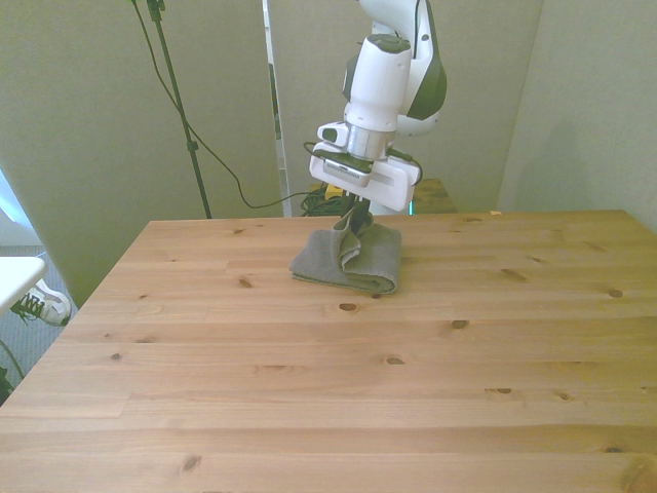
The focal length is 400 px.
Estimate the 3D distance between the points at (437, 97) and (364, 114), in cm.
15.1
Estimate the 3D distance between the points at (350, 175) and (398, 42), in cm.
22.1
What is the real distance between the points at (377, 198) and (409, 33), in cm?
34.6
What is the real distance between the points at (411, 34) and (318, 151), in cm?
29.8
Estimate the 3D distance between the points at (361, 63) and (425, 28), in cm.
21.8
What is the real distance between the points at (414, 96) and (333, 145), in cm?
16.1
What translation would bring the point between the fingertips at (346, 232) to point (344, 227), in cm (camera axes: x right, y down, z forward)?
-0.5, -0.9, -1.6
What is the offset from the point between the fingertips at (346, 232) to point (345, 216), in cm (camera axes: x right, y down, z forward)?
-0.3, -3.0, -2.7
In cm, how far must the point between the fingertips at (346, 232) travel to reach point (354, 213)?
5.6
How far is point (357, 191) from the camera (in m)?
0.722
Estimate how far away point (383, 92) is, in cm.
61.1
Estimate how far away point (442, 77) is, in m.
0.690
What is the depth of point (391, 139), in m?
0.668
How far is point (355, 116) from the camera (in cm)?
64.5
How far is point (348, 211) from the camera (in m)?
0.756
